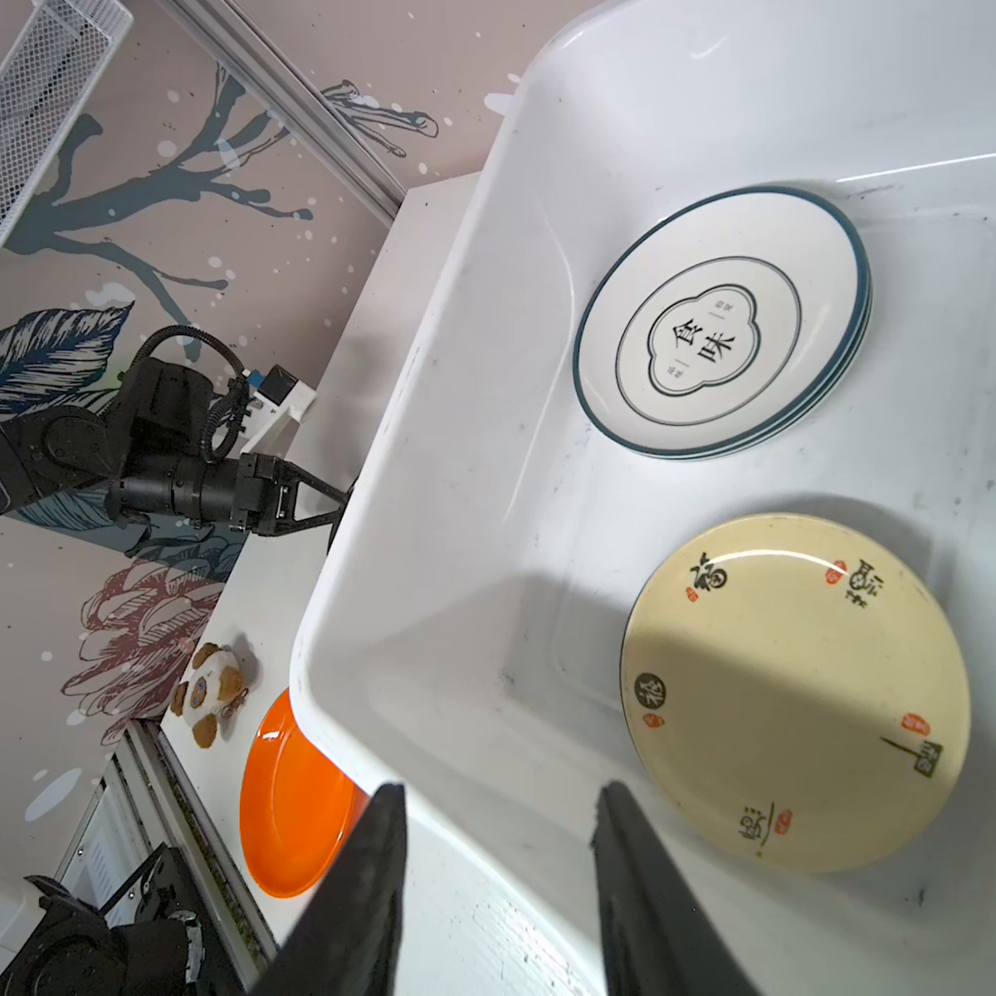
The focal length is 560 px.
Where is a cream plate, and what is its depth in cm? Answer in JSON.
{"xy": [793, 676], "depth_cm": 27.1}
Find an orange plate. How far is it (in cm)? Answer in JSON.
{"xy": [305, 800], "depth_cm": 46.4}
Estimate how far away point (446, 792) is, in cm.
23.1
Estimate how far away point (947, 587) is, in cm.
25.4
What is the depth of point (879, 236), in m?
0.33
